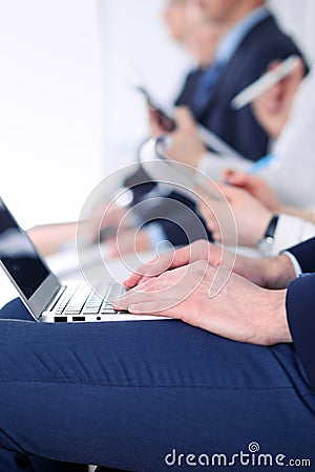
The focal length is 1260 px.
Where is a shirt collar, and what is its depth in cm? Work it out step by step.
Location: (238, 34)
Edges: (214, 60), (265, 6)
Span in the image = sqrt((265 - 214)^2 + (60 - 6)^2) = 74 px
Actual span ≈ 18.7 cm
Distance from the camera = focal length * actual span / span in the image = 1260 * 18.7 / 74 = 318.4 cm
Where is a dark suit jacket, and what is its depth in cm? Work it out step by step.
Location: (222, 110)
Edges: (161, 223), (276, 26)
Span in the image = sqrt((276 - 161)^2 + (223 - 26)^2) = 228 px
Actual span ≈ 57.3 cm
Distance from the camera = focal length * actual span / span in the image = 1260 * 57.3 / 228 = 316.7 cm
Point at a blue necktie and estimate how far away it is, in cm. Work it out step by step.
Location: (205, 87)
Edges: (194, 115), (217, 61)
Span in the image = sqrt((217 - 194)^2 + (115 - 61)^2) = 59 px
Actual span ≈ 15.2 cm
Distance from the camera = focal length * actual span / span in the image = 1260 * 15.2 / 59 = 324.6 cm
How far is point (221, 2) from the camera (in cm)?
323.5
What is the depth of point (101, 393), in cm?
141.9
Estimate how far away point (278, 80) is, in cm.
312.0
